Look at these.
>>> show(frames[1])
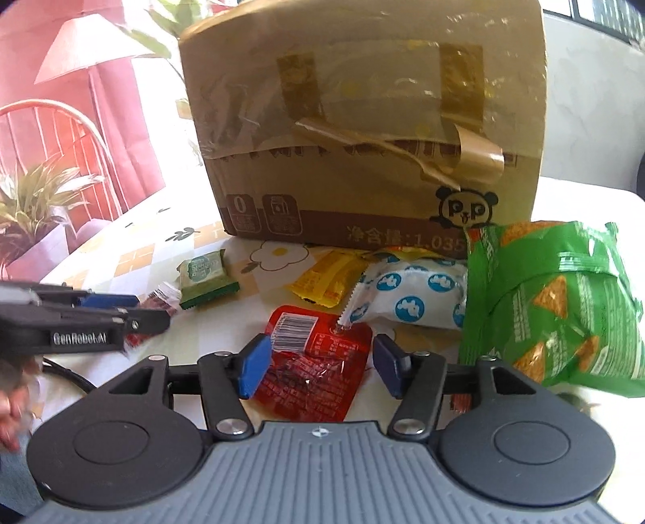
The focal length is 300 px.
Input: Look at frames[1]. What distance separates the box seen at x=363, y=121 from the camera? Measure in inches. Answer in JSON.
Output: {"estimate_in": 7.3}
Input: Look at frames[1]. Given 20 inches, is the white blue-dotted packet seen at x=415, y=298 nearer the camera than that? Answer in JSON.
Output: {"estimate": true}
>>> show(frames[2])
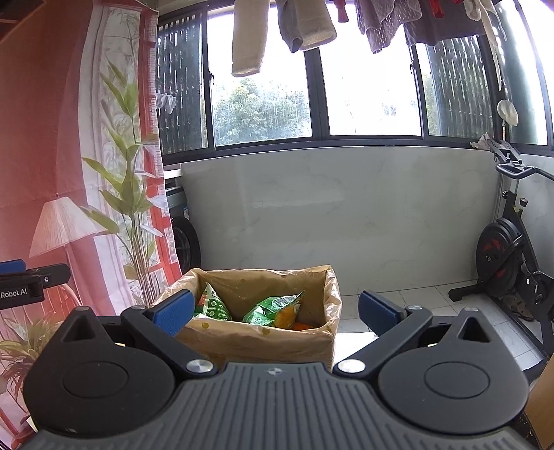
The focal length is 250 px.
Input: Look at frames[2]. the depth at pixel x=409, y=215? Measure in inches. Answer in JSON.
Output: {"estimate_in": 59.2}
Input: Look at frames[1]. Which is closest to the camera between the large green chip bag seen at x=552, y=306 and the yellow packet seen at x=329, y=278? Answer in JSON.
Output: {"estimate": "large green chip bag"}
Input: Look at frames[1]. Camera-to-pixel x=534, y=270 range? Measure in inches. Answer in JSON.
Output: {"estimate_in": 4.6}
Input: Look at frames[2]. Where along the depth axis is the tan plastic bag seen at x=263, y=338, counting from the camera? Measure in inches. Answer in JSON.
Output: {"estimate_in": 12.6}
